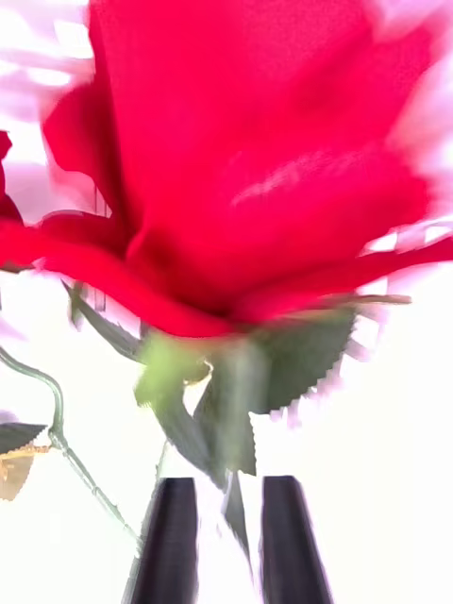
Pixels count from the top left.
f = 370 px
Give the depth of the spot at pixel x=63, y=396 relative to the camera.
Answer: Roughly 0.186 m
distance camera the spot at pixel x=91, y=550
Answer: Roughly 0.225 m
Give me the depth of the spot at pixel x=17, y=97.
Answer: Roughly 0.154 m
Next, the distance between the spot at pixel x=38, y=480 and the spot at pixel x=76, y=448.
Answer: Roughly 0.030 m
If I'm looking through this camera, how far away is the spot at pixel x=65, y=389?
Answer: Roughly 0.184 m
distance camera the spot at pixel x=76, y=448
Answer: Roughly 0.202 m
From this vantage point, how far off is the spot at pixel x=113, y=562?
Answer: Roughly 0.232 m
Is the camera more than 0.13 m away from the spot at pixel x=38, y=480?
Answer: Yes
